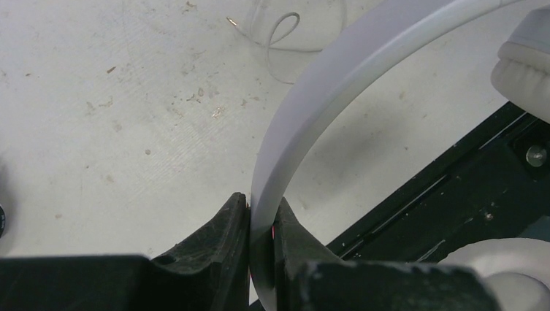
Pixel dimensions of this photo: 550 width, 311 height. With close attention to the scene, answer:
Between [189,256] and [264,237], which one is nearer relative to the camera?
[189,256]

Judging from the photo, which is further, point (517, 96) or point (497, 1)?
point (517, 96)

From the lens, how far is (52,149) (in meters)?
0.385

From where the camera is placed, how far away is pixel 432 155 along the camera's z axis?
43.2cm

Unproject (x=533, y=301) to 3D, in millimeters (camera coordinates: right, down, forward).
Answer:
(133, 75, 159)

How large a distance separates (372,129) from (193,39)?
25.8 cm

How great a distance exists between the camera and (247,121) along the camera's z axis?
40.8cm

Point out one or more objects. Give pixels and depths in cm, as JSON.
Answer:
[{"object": "all-white headphones", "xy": [345, 67], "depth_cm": 8.9}]

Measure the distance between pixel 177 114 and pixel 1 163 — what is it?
0.729ft

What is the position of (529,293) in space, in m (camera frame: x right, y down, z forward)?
(0.132, 0.071, 0.160)

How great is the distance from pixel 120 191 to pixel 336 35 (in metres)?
0.342

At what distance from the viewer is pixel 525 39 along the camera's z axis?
99mm

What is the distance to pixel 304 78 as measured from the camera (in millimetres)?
106

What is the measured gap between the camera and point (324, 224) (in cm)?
42.0

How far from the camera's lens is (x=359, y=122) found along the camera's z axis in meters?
0.422

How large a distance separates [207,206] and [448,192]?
1.079ft

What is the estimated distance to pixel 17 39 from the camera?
0.379 meters

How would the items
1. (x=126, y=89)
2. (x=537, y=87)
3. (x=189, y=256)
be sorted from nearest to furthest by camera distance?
(x=189, y=256), (x=537, y=87), (x=126, y=89)
